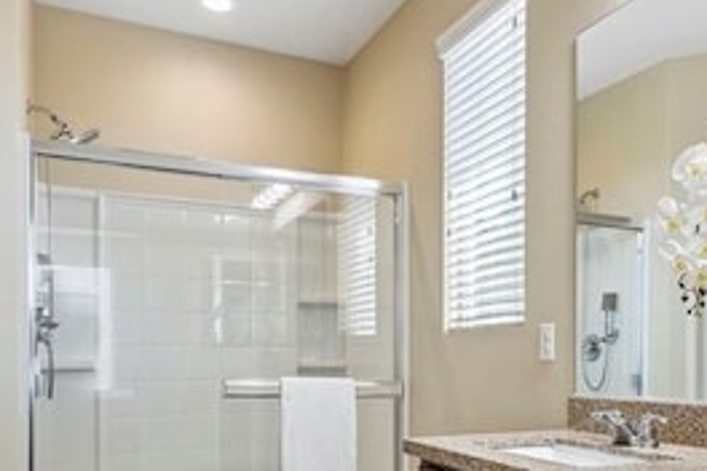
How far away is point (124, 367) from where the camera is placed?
3.14 metres

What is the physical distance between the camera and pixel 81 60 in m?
3.78

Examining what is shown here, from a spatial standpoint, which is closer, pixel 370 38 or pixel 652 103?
pixel 652 103

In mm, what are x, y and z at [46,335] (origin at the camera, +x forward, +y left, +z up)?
(2913, 1151, -413)

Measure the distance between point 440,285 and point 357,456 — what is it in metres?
0.83

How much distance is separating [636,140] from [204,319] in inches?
80.9

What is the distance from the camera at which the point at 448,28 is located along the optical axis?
9.92 ft

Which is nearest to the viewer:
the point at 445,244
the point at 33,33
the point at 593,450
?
the point at 593,450

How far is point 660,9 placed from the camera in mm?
1880

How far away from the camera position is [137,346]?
317 centimetres

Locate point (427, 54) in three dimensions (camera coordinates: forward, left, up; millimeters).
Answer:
(3229, -337, 732)

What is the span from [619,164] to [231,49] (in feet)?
8.45

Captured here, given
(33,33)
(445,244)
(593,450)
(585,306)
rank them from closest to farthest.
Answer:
(593,450)
(585,306)
(445,244)
(33,33)

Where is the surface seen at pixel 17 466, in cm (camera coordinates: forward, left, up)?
(245, 110, -78)

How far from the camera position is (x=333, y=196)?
3.40 m

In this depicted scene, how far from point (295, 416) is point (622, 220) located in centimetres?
159

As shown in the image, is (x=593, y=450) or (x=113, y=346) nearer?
(x=593, y=450)

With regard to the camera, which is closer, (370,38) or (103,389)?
(103,389)

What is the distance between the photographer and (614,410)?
1864mm

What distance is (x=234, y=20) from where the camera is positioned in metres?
3.79

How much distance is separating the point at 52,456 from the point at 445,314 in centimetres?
166

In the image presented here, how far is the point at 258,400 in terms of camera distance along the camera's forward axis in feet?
10.6

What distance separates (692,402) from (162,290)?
91.2 inches
